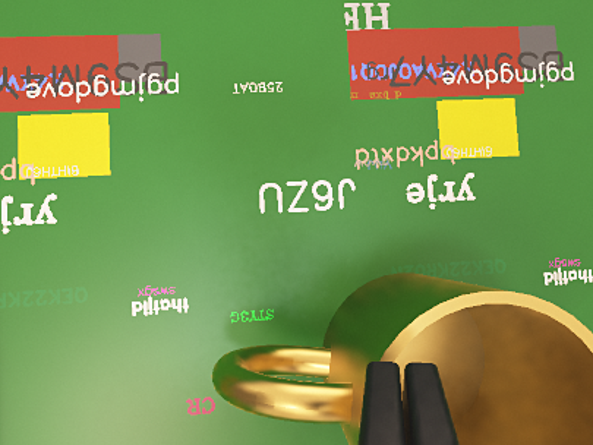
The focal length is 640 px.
the point at (289, 248) observed depth - 24.7 cm
the mug @ (497, 384) observed depth - 23.0 cm
the point at (174, 346) distance from lens - 24.4 cm
